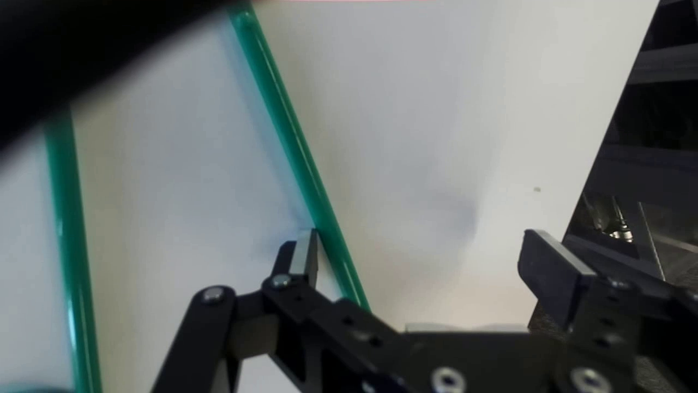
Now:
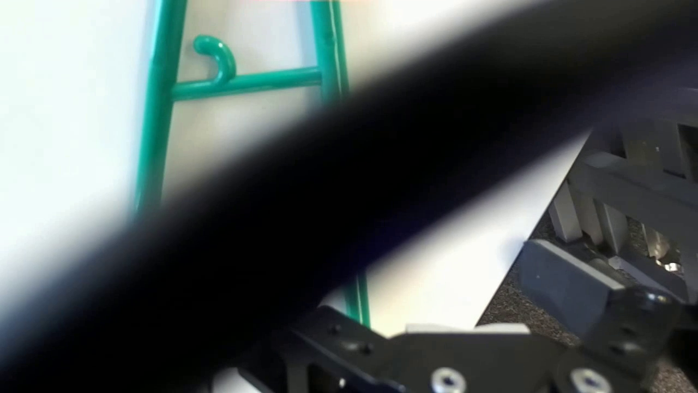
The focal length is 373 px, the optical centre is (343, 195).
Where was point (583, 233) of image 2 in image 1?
hidden
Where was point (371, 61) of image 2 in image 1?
out of view
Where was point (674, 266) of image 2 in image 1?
[617, 234]
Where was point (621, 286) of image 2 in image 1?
on the gripper
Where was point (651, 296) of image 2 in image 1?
on the gripper
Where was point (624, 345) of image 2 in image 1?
on the gripper
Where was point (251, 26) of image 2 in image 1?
out of view
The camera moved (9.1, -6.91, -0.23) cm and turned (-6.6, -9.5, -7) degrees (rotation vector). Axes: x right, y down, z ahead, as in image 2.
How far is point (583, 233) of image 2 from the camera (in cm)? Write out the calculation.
Same point in image 1: hidden, so can't triangulate
Estimated depth ≈ 89.1 cm
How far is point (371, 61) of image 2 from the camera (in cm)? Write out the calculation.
Same point in image 1: out of view, so can't triangulate
Estimated depth ≈ 12.1 cm
